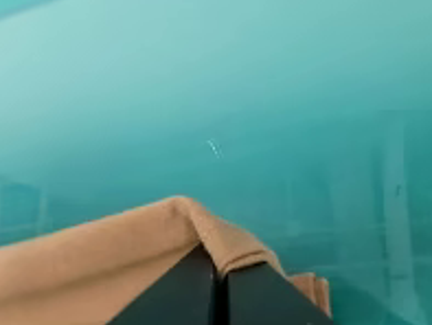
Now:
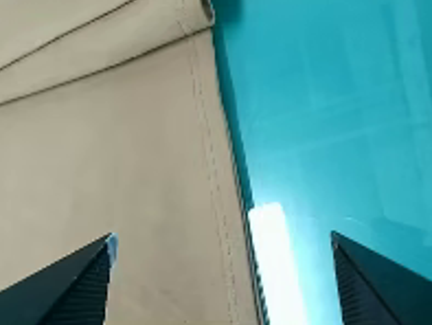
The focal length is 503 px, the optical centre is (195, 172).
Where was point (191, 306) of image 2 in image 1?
out of view
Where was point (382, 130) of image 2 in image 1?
out of view
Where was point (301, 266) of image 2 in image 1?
out of view
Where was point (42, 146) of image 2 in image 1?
out of view
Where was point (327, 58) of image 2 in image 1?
out of view
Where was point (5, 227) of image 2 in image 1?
out of view
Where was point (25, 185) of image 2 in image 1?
out of view
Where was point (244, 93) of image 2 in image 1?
out of view
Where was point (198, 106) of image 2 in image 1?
out of view
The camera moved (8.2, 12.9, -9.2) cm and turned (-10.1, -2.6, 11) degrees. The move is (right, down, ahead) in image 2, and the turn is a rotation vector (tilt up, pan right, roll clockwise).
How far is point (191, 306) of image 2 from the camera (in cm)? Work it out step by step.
In image 1: out of view, so can't triangulate
Estimated depth ≈ 35.6 cm
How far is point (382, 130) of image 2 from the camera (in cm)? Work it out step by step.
In image 1: out of view, so can't triangulate
Estimated depth ≈ 30.3 cm
